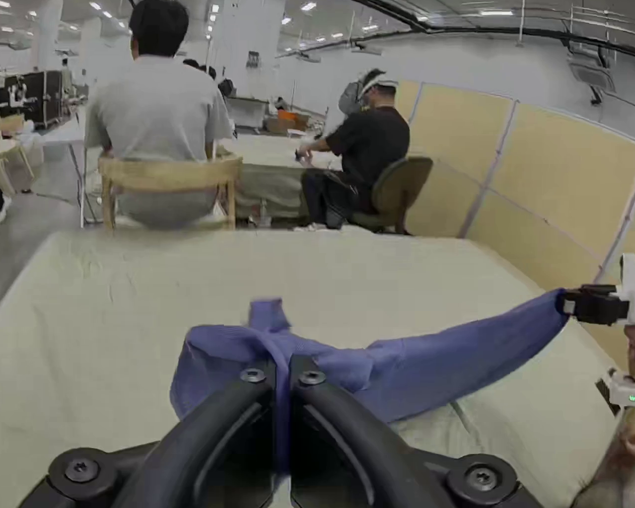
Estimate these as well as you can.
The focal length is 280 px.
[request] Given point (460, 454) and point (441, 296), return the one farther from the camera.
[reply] point (441, 296)
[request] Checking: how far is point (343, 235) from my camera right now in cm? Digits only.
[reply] 111.3
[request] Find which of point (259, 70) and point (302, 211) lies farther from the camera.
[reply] point (259, 70)
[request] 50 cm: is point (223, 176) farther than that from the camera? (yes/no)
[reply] Yes.
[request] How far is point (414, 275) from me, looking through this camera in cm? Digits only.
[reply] 95.7
